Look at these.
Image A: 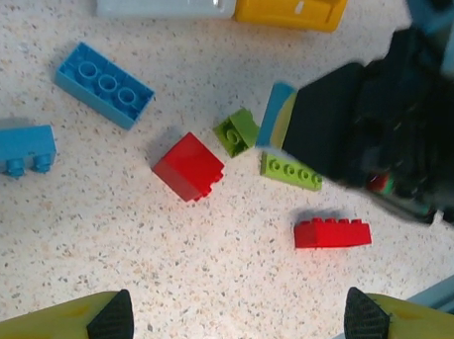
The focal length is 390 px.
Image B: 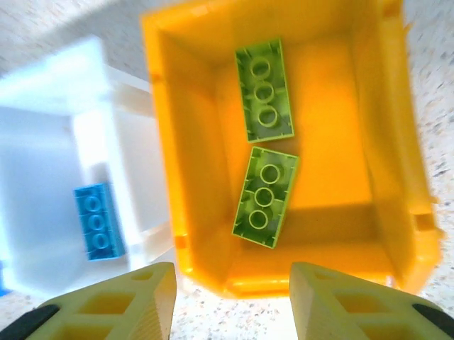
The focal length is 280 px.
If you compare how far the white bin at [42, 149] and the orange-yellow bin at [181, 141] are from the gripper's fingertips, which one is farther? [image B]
the white bin
